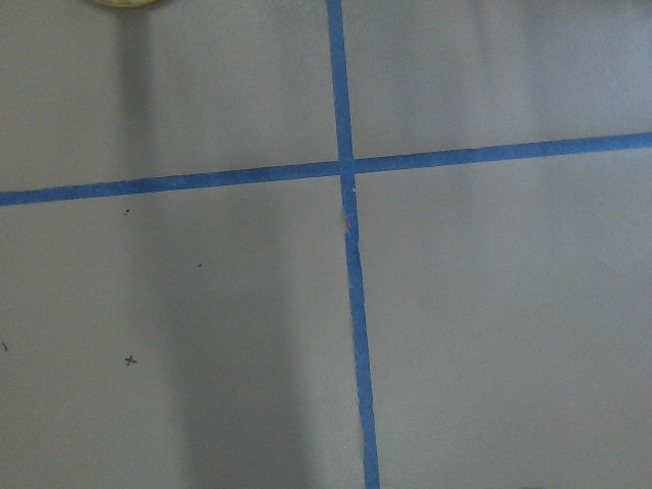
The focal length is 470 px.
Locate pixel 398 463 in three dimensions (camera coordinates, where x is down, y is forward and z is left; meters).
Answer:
(0.156, 0.333, -0.051)

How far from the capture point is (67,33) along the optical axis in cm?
33.9

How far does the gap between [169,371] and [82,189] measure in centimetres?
14.5

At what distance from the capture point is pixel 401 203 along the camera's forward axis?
0.33 meters

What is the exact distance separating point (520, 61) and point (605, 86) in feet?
0.20

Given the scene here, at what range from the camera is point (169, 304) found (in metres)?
0.34

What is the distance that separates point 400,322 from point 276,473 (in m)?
0.14

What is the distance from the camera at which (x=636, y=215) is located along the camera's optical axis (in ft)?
1.07

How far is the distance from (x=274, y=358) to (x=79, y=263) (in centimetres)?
15.6

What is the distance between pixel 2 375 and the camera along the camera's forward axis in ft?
1.12

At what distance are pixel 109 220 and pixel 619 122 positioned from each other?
366 mm

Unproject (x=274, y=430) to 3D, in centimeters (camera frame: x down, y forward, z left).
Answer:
(13.4, 33.6, 3.8)

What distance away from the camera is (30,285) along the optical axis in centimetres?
34.1

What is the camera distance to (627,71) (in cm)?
32.5

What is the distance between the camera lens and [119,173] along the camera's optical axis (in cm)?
33.8

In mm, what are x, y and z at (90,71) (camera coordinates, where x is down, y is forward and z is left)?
(-123, 339, 171)

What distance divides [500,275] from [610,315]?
0.265 ft

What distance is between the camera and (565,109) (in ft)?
1.07
